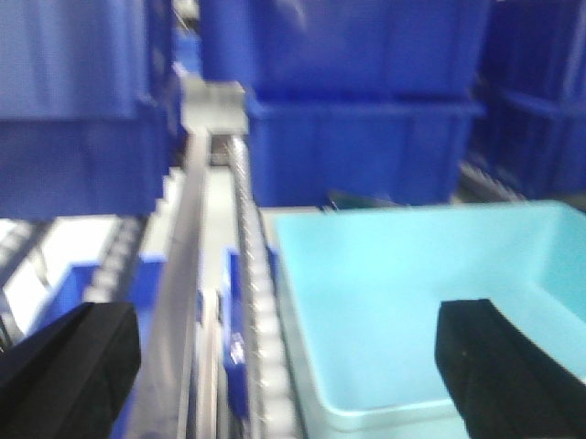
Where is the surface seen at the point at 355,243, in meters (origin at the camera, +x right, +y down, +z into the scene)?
(0.074, 0.044, 0.451)

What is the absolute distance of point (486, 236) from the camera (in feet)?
1.528

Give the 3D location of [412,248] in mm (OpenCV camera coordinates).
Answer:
(133, 50, 461)

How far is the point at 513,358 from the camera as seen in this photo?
90mm

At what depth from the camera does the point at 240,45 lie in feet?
2.080

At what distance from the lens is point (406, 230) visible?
452 millimetres

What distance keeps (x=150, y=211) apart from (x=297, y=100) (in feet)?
0.895

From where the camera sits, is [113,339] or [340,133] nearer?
[113,339]

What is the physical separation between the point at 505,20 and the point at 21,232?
0.824 meters

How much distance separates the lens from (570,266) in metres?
0.452

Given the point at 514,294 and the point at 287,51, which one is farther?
the point at 287,51

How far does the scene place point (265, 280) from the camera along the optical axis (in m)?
0.482

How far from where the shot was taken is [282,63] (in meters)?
0.647

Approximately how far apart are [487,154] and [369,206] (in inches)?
12.36

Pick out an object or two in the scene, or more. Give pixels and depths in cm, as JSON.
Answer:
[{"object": "pale cyan bin", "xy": [403, 303], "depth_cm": 45.4}]

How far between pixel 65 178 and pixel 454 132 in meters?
0.558

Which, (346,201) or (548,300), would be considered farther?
(346,201)

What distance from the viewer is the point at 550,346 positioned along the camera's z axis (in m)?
0.408
